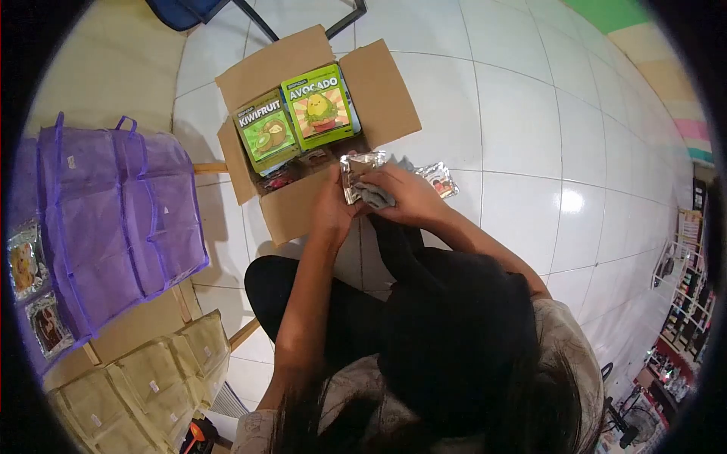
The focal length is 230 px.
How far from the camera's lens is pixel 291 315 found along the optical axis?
12.74 inches

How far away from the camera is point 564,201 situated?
50.2 cm

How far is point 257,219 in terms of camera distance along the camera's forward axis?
54.1 centimetres

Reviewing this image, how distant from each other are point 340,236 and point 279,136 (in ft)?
0.811

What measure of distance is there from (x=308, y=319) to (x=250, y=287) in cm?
19.5

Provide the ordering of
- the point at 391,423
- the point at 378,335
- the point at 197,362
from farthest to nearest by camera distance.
1. the point at 378,335
2. the point at 197,362
3. the point at 391,423

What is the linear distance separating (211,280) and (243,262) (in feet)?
0.512

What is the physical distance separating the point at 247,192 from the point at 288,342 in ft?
1.036

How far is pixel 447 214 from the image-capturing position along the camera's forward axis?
0.343 metres

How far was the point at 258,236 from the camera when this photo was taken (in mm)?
551

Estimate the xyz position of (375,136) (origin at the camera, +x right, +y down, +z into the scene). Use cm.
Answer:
(1.9, -17.6, 38.8)

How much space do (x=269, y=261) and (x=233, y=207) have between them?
19.9 centimetres

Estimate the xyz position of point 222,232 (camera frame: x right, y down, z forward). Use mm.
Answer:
(-384, -8, 545)

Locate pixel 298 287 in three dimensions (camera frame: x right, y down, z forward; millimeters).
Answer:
(-99, 78, 333)

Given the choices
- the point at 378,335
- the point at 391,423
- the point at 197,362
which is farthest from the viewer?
the point at 378,335

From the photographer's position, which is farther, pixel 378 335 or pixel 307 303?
pixel 378 335

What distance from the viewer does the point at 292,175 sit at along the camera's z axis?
0.480m

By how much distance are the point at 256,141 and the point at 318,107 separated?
0.143 metres

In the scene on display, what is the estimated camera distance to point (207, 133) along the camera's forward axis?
18.98 inches

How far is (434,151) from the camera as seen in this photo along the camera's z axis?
0.501 m

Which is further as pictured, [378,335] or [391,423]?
[378,335]

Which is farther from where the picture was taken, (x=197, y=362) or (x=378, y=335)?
(x=378, y=335)

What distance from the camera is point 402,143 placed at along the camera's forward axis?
49.8cm
